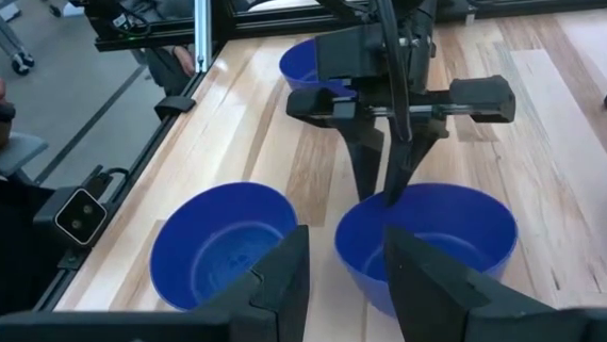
Of the surface at (143, 171) and the surface at (358, 115), the lower depth value goes to the surface at (358, 115).
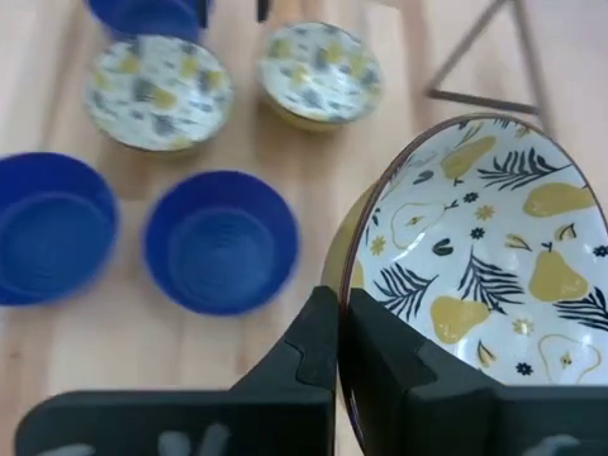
Of the surface at (56, 156) and the surface at (6, 100), the lower depth value goes to the surface at (56, 156).
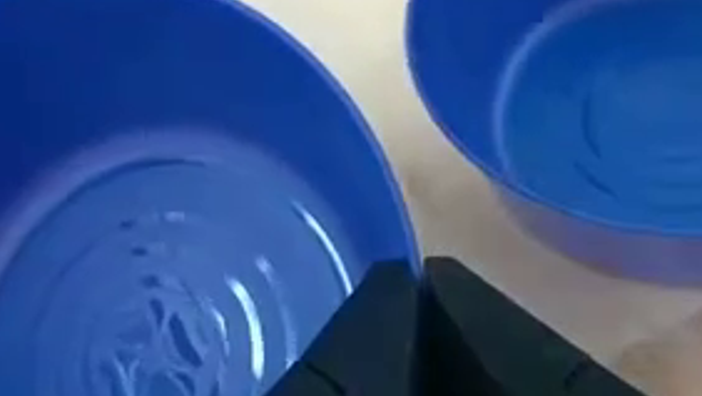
Of the surface at (110, 337) and the surface at (459, 267), the lower depth value goes to the surface at (459, 267).
